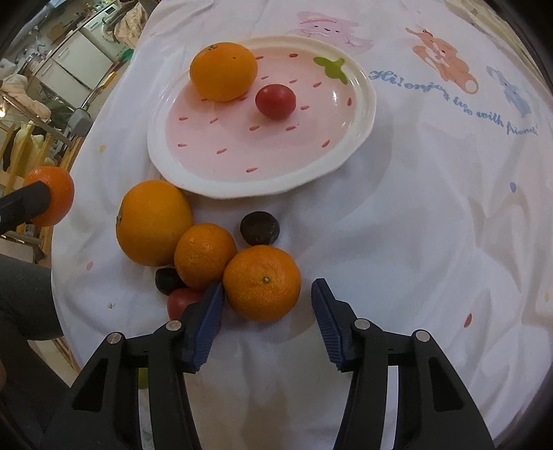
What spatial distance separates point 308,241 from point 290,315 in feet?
0.151

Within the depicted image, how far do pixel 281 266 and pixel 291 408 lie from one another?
0.282ft

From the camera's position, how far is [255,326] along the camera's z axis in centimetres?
11.9

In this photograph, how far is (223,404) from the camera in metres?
0.101

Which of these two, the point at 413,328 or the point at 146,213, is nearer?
the point at 413,328

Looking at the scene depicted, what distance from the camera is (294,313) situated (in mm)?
118

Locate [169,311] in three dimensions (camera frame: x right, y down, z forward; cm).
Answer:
(-6.2, 5.0, 11.7)

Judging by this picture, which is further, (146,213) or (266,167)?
(266,167)

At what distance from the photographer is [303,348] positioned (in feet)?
0.349

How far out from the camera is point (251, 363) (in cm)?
10.9

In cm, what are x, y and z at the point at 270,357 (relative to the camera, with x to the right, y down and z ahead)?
(0.1, 7.4, 10.8)

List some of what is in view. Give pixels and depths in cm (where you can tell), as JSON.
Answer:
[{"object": "white printed cloth", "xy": [432, 207], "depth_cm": 10.8}, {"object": "mandarin", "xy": [261, 282], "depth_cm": 10.5}, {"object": "red tomato", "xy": [183, 303]}]

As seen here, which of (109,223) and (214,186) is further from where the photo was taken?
(109,223)

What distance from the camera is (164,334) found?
6.8 centimetres

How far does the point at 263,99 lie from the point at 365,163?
0.301ft

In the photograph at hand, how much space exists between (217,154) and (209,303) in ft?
0.400

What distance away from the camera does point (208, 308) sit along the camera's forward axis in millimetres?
90

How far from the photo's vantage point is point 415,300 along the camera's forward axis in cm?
9.8
